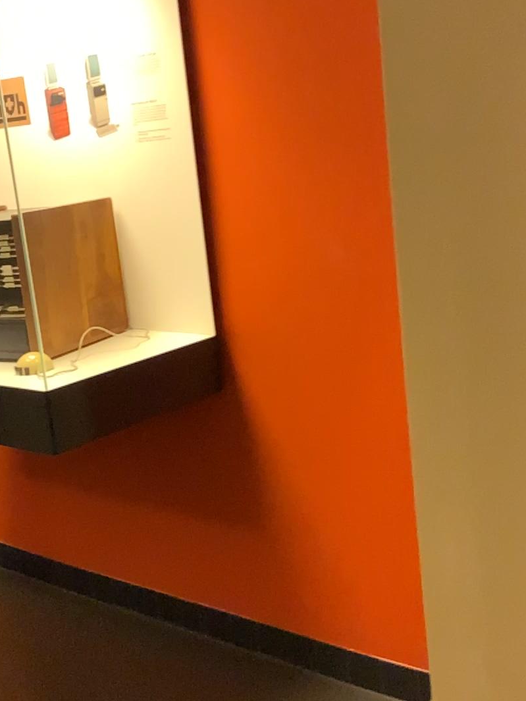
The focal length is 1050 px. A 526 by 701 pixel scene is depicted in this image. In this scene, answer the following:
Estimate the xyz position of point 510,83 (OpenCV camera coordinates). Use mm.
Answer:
(456, -493, 1960)

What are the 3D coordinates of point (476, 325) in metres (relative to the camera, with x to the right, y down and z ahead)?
(0.43, -0.05, 2.13)

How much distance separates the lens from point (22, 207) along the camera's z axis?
8.98ft

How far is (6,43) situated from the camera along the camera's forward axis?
2.98 metres

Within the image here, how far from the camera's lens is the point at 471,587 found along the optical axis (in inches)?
90.3

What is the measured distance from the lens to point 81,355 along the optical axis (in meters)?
2.55

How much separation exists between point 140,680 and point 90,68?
5.43 ft

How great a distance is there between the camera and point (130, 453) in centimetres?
307

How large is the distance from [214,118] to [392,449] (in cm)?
92

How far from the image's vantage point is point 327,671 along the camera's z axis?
275cm

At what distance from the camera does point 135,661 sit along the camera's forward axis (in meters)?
2.92

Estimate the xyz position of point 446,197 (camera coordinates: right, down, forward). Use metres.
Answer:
(0.36, -0.31, 2.11)

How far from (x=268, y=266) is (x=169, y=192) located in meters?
0.33

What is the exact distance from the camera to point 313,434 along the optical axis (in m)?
2.62

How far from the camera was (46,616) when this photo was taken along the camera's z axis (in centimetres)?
324
